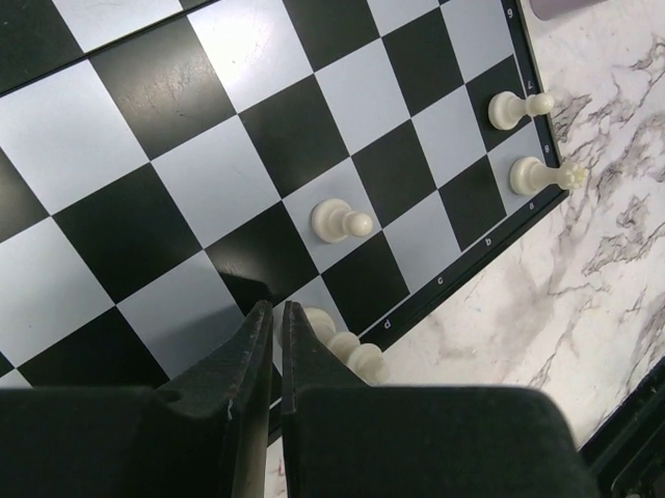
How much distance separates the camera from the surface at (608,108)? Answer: 0.268 m
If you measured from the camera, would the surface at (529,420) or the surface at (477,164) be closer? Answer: the surface at (529,420)
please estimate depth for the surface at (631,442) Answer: 0.327 m
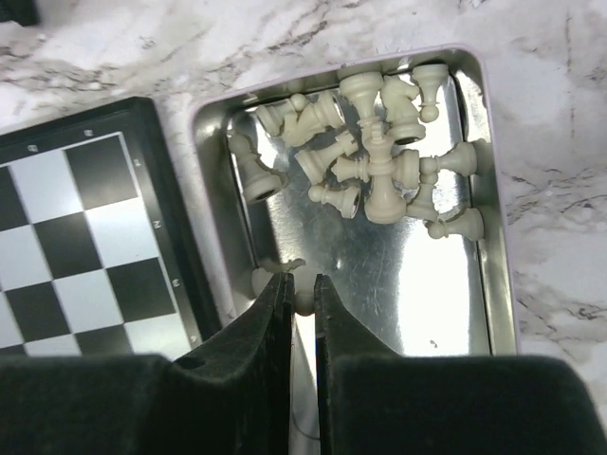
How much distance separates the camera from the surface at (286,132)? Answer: 0.195 m
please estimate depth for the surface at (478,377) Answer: 0.032 m
